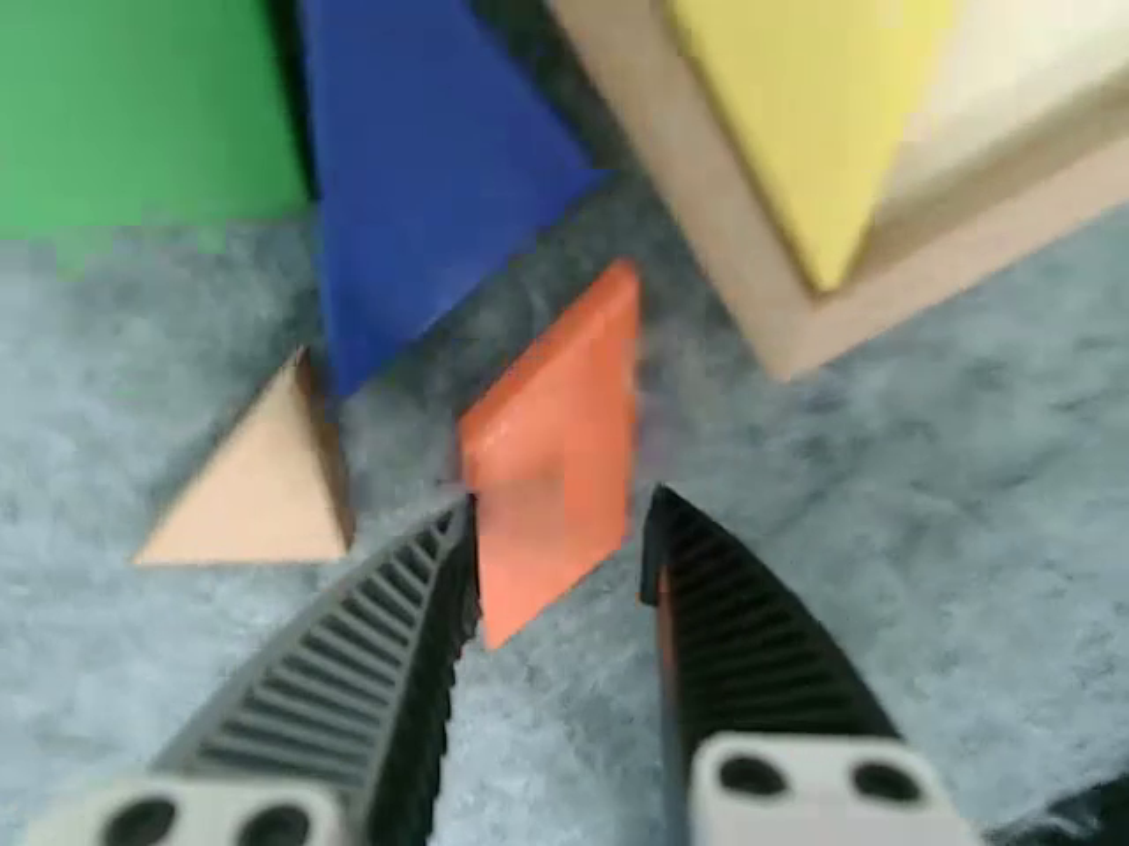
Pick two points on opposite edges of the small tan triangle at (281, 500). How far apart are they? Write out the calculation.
Physical size ≈ 2.4 cm
Edges: (215, 447), (345, 551)
Apparent size = sqrt((345 - 215)^2 + (551 - 447)^2) = 166 px
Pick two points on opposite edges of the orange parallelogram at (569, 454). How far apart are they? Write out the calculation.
Physical size ≈ 2.8 cm
Edges: (456, 451), (633, 456)
Apparent size = sqrt((633 - 456)^2 + (456 - 451)^2) = 177 px
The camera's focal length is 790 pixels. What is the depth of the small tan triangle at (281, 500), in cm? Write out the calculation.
Distance from the camera = focal length * physical size / apparent size = 790 * 2.4 / 166 = 11.4 cm
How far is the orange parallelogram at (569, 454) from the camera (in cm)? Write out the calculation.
Distance from the camera = focal length * physical size / apparent size = 790 * 2.8 / 177 = 12.5 cm
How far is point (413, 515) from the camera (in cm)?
13.4
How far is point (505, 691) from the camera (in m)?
0.16
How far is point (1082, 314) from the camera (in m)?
0.12
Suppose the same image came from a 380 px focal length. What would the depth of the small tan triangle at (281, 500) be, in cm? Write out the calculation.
Distance from the camera = focal length * physical size / apparent size = 380 * 2.4 / 166 = 5.5 cm
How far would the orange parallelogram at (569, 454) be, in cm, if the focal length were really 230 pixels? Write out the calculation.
Distance from the camera = focal length * physical size / apparent size = 230 * 2.8 / 177 = 3.6 cm
